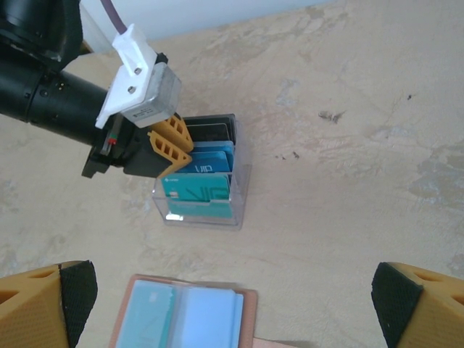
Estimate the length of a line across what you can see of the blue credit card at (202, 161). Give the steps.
Actual span ≈ 2.5 cm
Edges: (202, 152), (203, 172)
Apparent span = √((203 - 202)² + (172 - 152)²) = 20 px
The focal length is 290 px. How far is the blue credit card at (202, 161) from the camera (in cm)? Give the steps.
Depth = focal length × actual span / apparent span = 290 × 2.5 / 20 = 36.2 cm
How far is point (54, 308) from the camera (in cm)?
7.6
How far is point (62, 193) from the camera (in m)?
0.468
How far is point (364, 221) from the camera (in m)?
0.305
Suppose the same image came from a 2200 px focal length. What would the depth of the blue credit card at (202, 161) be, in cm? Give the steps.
Depth = focal length × actual span / apparent span = 2200 × 2.5 / 20 = 275.0 cm
